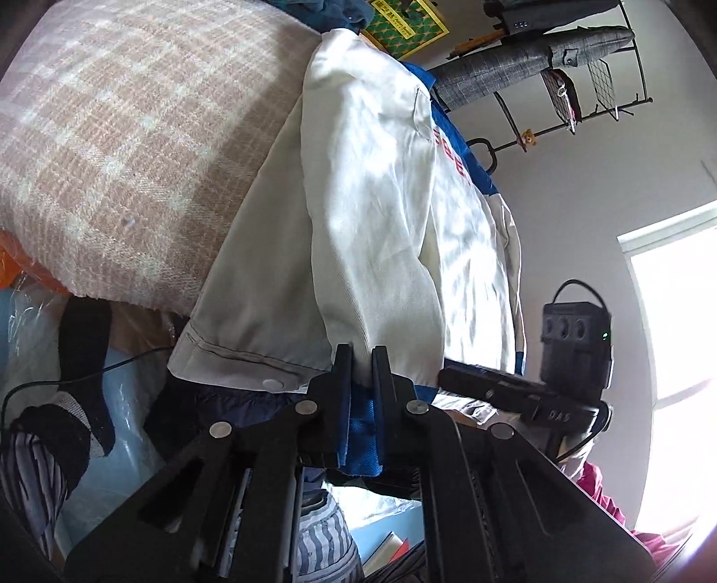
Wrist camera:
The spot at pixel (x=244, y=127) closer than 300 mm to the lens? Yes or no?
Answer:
Yes.
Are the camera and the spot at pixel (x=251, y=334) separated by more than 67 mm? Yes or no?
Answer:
Yes.
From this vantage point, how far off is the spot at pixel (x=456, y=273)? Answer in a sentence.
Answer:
The camera sees the spot at pixel (x=456, y=273) at a depth of 350 mm.
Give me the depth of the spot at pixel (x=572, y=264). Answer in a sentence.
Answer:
The camera is separated from the spot at pixel (x=572, y=264) by 1118 mm.
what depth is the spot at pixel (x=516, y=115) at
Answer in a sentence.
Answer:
The spot at pixel (x=516, y=115) has a depth from the camera of 1185 mm.
